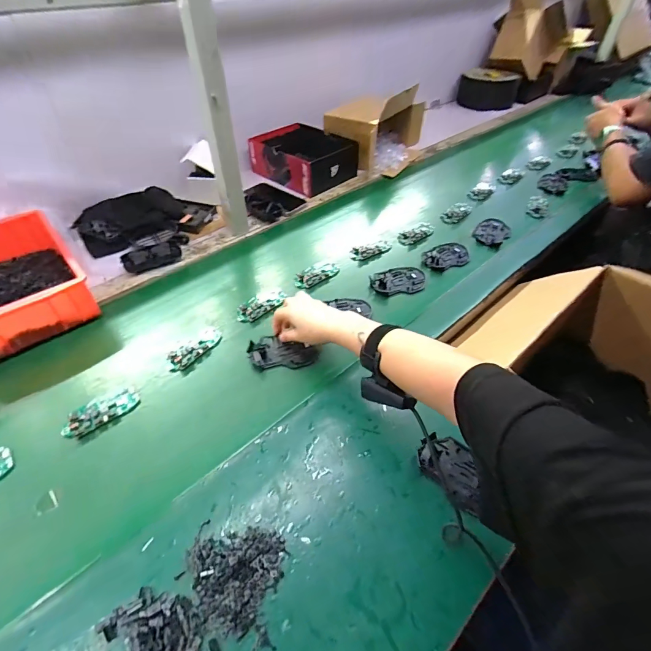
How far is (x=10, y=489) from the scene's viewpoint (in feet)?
1.476

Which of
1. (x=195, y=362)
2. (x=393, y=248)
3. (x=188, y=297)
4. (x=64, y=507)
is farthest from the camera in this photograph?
(x=393, y=248)

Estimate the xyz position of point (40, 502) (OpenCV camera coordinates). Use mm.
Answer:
(-339, 212, 440)

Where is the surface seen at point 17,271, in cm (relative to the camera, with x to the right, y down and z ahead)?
(-57.4, -10.0, 69.0)

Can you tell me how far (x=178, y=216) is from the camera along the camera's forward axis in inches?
32.83

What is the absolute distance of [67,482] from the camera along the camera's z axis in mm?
456

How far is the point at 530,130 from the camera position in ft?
4.811

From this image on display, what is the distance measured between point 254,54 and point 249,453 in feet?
4.349

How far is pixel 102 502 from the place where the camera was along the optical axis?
442 millimetres

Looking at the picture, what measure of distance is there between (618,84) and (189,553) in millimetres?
2449

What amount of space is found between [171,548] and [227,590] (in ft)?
0.256

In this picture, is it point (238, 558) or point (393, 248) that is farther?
point (393, 248)

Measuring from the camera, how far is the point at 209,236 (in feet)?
2.654

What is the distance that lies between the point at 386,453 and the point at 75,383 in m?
0.476

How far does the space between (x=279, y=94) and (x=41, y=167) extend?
0.837 meters

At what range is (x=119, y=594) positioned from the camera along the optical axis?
14.76 inches

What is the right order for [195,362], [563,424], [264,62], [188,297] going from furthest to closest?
[264,62]
[188,297]
[195,362]
[563,424]

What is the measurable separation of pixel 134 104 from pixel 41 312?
510mm

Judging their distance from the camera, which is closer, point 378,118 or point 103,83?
point 103,83

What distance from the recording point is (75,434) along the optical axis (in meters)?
0.494

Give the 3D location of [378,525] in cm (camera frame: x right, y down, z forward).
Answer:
(6.2, 23.4, 43.2)

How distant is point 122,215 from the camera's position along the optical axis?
81.6 cm

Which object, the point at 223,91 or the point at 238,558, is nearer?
the point at 238,558
